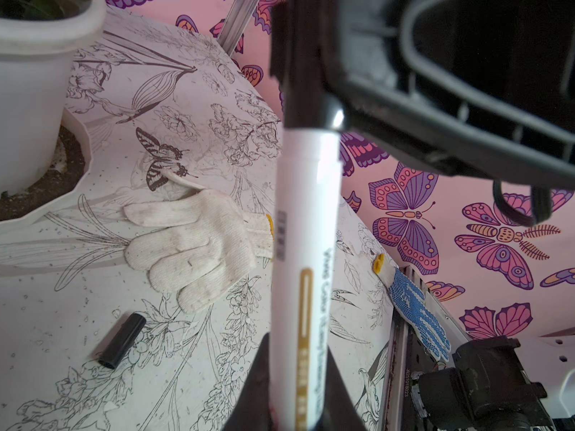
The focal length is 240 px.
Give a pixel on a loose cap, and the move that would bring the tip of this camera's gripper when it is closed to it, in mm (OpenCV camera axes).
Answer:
[120,341], offset (-122, 37, 86)

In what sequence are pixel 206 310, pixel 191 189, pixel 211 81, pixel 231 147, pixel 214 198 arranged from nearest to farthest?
pixel 206 310 → pixel 214 198 → pixel 191 189 → pixel 231 147 → pixel 211 81

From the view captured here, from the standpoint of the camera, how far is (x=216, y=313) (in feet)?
0.809

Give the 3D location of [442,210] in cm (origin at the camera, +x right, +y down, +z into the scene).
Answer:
(35.3, -1.2, 54.3)

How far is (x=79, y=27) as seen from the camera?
0.131 metres

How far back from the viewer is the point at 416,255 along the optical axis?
605mm

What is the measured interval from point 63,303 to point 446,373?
0.433 meters

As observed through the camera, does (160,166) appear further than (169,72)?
No

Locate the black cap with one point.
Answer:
[303, 74]

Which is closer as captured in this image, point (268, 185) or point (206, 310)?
point (206, 310)

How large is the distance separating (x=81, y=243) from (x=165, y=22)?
1.627 feet

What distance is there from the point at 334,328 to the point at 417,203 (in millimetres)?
372

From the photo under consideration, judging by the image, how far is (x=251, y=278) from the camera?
0.295 m

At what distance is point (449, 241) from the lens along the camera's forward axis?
0.559m

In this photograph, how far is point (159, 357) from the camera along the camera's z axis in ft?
0.654

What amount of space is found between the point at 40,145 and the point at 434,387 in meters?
0.489

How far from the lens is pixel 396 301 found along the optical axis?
18.61 inches

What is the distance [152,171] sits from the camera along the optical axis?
286 millimetres

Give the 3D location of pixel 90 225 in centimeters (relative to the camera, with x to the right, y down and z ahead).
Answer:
(-17.3, 0.8, 21.7)
